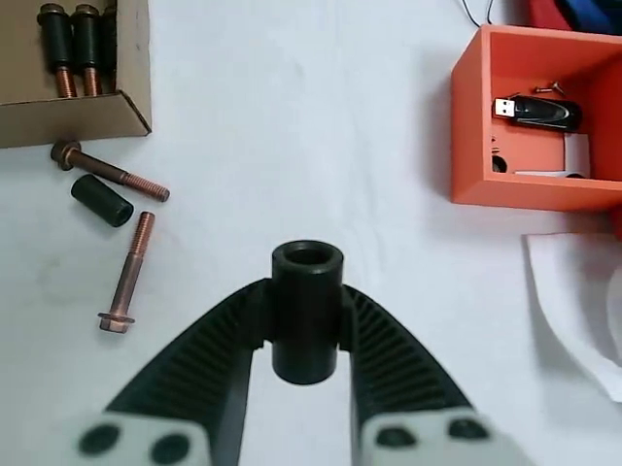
[request] How long is the held sleeve at its longest point? Use a full sentence.
[reply] From one end to the other, the held sleeve is roughly 4.6 cm.
[request] Tell me how wide the held sleeve is. Use a full sentence.
[reply] The breadth of the held sleeve is about 2.0 cm.
[request] As seen in the photo, which lies farther from the camera: the held sleeve or the USB stick? Use a full sentence.
[reply] Between the USB stick and the held sleeve, the one that lies farther from the camera is the USB stick.
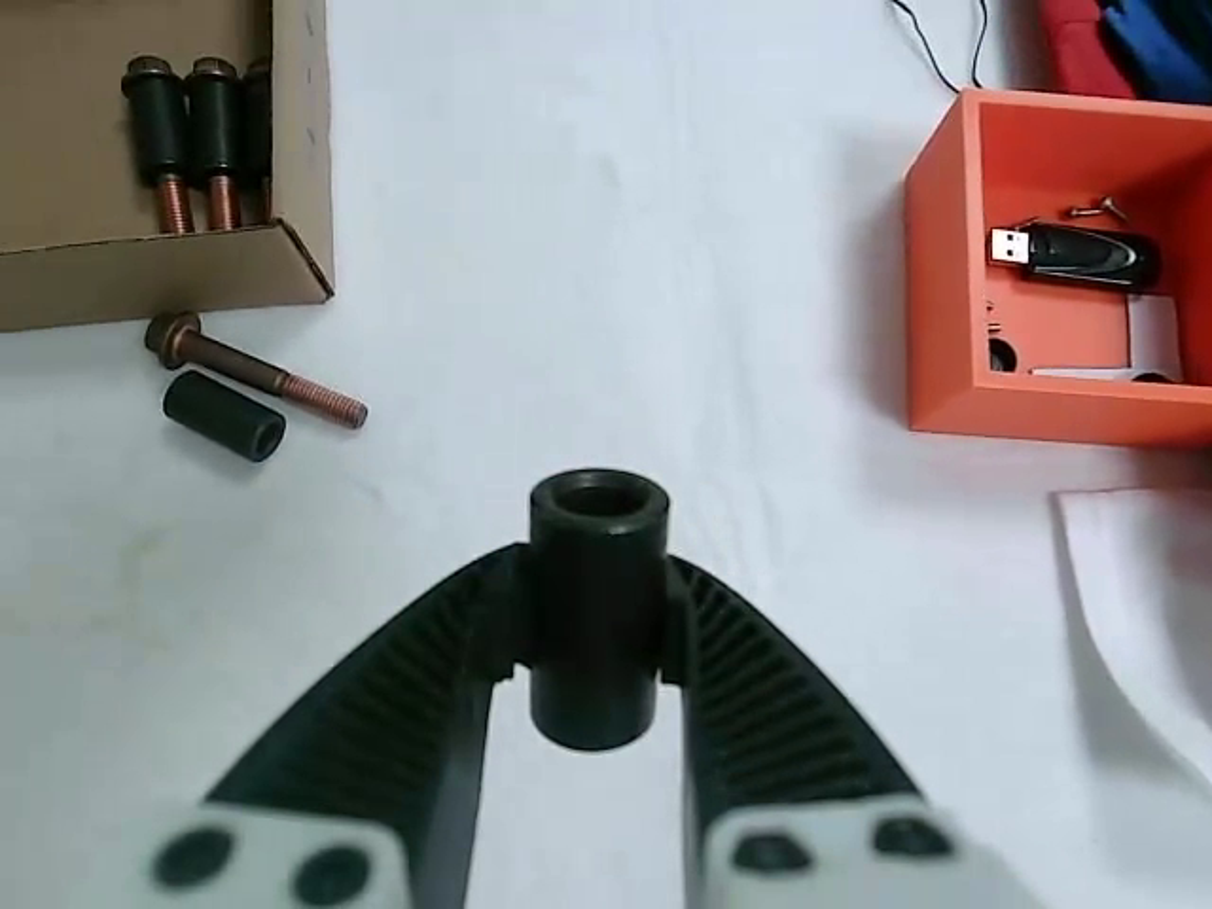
[request] How long is the sleeve at its longest point? Use a full sentence.
[reply] From one end to the other, the sleeve is roughly 4.6 cm.
[request] Tell me how wide the sleeve is. Use a full sentence.
[reply] The breadth of the sleeve is about 2.1 cm.
[request] As seen in the photo, which lies farther from the camera: the sleeve or the bin? Use a full sentence.
[reply] Between the bin and the sleeve, the one that lies farther from the camera is the bin.
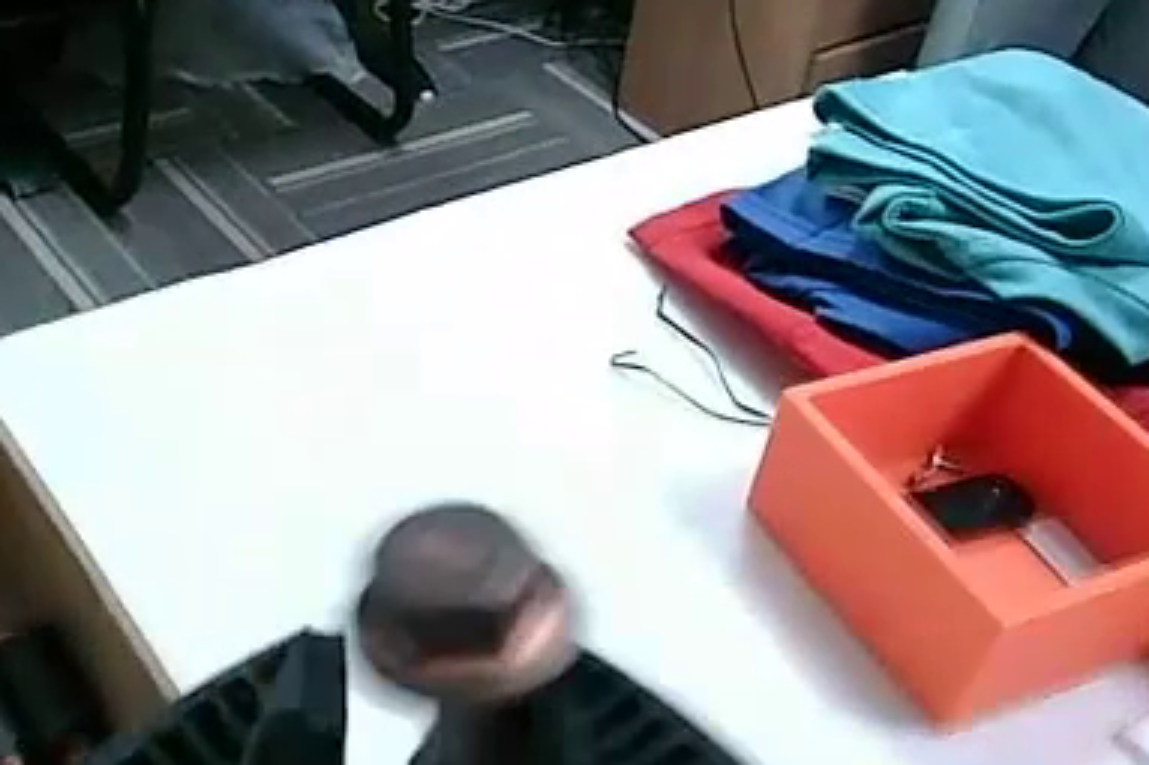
[request] Tell me how wide the bolt is. Use a full sentence.
[reply] The breadth of the bolt is about 2.0 cm.
